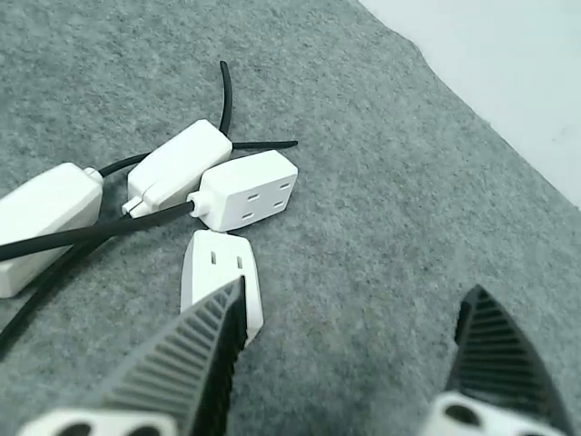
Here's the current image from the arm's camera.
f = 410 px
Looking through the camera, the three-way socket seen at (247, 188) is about 183 millimetres away.
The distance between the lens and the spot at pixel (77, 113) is 200 millimetres.
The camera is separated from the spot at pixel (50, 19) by 220 millimetres.
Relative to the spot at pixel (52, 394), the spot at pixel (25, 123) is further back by 44 millimetres.
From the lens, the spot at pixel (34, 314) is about 151 millimetres away.
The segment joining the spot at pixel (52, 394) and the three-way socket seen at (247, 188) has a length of 107 millimetres.
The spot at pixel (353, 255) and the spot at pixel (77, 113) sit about 163 millimetres from each other.
